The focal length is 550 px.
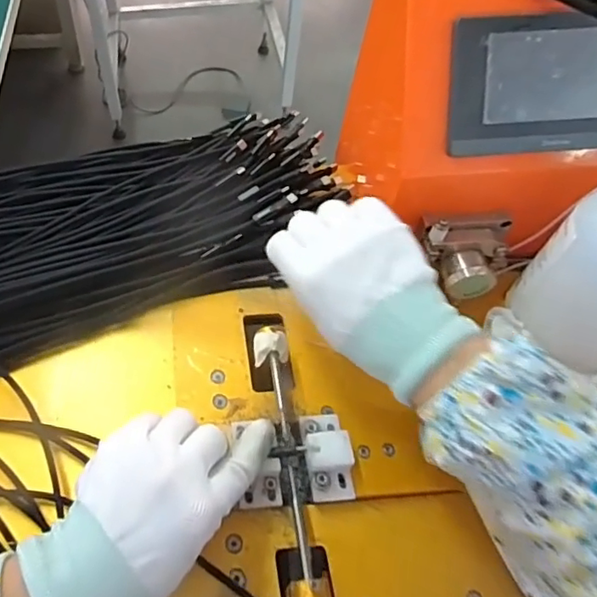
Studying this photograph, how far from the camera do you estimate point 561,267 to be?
38.7cm

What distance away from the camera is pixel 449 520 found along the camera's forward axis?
380 mm

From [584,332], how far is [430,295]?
0.131 meters

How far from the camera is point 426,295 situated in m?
0.331

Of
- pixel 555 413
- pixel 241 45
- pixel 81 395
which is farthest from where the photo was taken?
pixel 241 45

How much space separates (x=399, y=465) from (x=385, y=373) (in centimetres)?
8.6

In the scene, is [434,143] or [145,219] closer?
[434,143]

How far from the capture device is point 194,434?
0.313 metres

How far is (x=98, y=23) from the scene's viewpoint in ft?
3.912

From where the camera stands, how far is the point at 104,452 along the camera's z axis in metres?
0.299

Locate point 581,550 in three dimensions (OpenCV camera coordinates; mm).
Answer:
(118, 106, 289)

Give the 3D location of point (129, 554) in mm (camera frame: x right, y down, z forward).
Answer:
(-84, 120, 273)

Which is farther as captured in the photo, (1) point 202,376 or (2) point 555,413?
(1) point 202,376

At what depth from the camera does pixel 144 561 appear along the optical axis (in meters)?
0.273

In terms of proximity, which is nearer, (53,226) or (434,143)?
(434,143)

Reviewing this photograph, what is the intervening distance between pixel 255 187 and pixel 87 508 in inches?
10.35

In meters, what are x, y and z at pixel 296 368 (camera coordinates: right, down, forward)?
(-0.007, 0.046, 0.417)

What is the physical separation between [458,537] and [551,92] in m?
0.278

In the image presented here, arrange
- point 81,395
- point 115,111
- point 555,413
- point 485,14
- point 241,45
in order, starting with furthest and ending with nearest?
point 241,45, point 115,111, point 81,395, point 485,14, point 555,413

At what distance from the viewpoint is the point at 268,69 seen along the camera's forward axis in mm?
1777

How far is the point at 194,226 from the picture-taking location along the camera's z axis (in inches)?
16.81

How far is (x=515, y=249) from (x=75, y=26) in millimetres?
1555

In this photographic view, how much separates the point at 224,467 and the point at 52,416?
0.985ft
